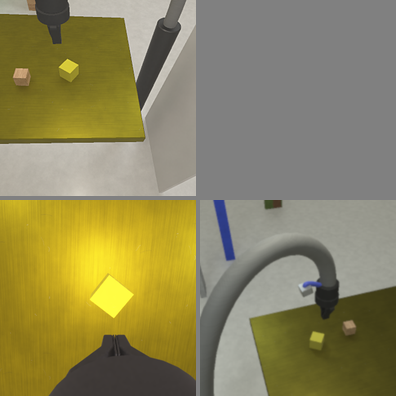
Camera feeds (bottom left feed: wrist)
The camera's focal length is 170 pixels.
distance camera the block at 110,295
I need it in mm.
Approximately 221 millimetres.

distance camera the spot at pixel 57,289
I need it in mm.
Approximately 262 millimetres.

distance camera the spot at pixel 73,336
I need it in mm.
Approximately 277 millimetres.

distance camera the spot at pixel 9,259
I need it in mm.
Approximately 253 millimetres.

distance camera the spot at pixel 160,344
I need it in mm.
Approximately 278 millimetres.

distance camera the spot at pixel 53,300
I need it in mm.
Approximately 265 millimetres.

